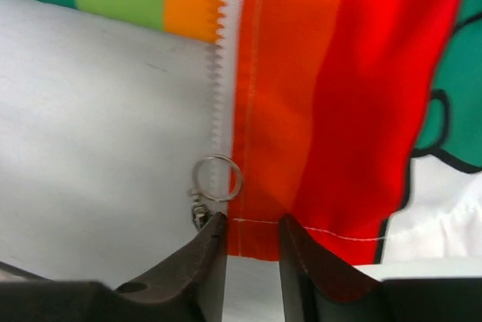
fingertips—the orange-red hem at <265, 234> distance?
0.8 centimetres
